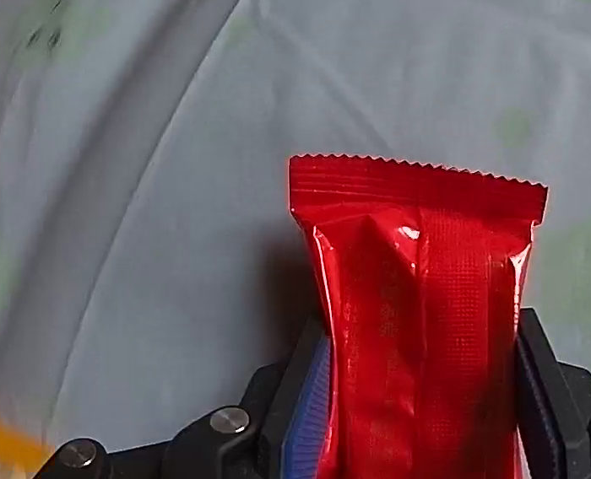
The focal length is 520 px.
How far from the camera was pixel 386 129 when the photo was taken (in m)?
0.140

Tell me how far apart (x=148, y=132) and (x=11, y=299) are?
0.075m

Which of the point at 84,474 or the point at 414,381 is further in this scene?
the point at 414,381

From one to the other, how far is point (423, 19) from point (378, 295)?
3.58 inches

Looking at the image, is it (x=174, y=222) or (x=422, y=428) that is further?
(x=174, y=222)

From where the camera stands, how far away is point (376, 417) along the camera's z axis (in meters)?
0.106

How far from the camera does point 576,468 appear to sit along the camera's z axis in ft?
0.213

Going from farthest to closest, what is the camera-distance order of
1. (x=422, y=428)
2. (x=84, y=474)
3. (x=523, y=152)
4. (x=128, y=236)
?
(x=128, y=236)
(x=523, y=152)
(x=422, y=428)
(x=84, y=474)

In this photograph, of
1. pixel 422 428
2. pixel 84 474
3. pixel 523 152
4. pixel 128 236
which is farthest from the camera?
pixel 128 236

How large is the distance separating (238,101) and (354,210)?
0.062 m

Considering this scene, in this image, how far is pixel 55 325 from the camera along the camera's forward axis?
0.495 ft

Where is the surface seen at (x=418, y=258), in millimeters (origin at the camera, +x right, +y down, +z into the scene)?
(26, 4, 107)

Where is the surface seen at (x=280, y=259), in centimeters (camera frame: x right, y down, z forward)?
(-0.4, 0.5, 13.7)

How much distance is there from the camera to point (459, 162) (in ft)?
0.436

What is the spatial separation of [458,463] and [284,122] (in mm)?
101

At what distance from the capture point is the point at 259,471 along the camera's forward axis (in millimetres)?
76

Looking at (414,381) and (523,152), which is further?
(523,152)

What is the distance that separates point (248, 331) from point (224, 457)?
0.193ft

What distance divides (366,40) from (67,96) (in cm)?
11.1

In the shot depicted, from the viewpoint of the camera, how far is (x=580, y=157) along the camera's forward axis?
125 millimetres

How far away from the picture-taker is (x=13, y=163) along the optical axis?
17.4cm

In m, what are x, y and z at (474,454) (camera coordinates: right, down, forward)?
(0.035, 0.047, 0.099)

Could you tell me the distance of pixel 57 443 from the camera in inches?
5.54
